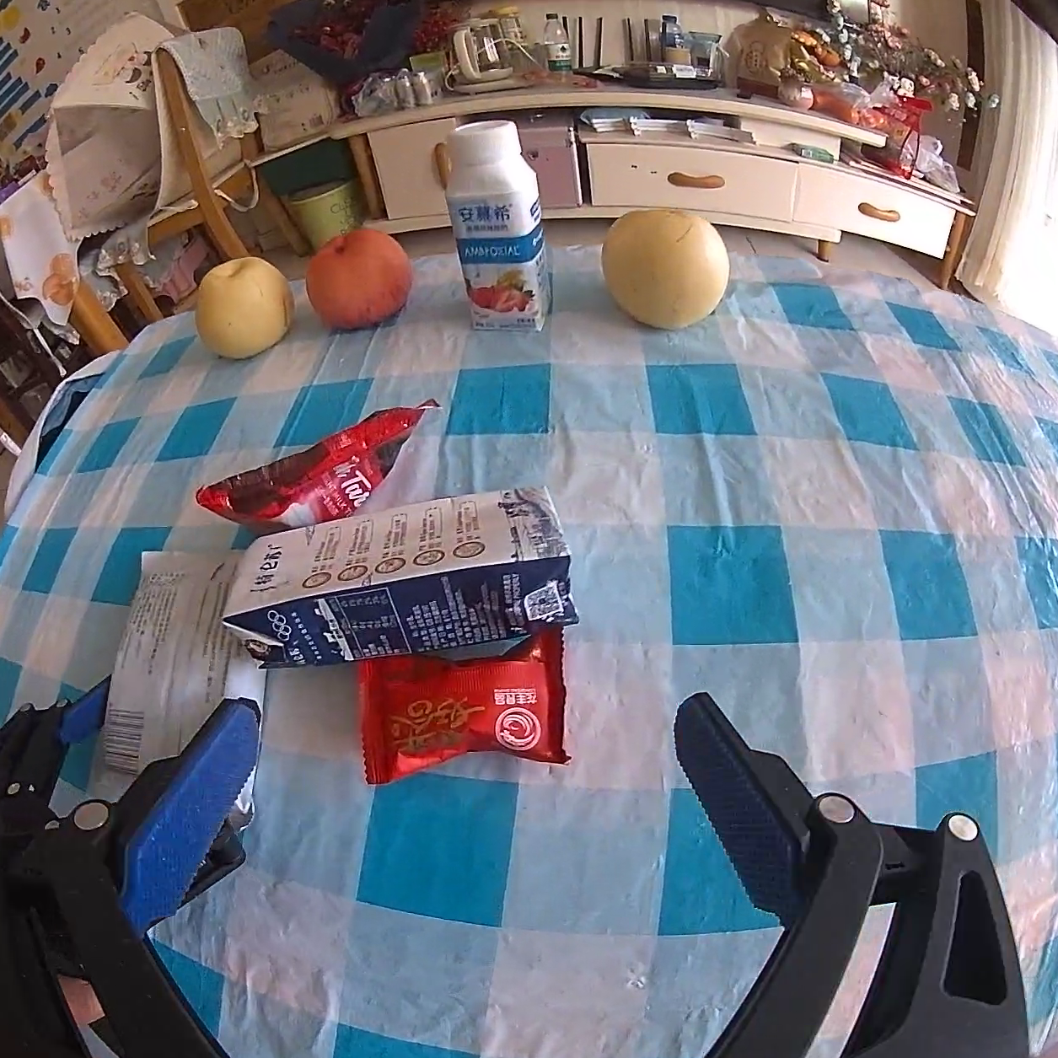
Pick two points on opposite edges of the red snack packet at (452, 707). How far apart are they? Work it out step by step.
Real size ≈ 7.6 cm
Edge pixels: (358, 718), (566, 695)
Size in pixels = √((566 − 358)² + (718 − 695)²) = 209 px
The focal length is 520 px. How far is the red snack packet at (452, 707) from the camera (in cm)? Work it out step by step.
Depth = focal length × real size ÷ size in pixels = 520 × 7.6 ÷ 209 = 18.9 cm
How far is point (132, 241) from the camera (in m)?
1.03
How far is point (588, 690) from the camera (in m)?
0.19
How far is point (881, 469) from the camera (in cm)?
21.0
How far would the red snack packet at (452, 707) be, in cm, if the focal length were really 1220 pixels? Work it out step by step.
Depth = focal length × real size ÷ size in pixels = 1220 × 7.6 ÷ 209 = 44.4 cm
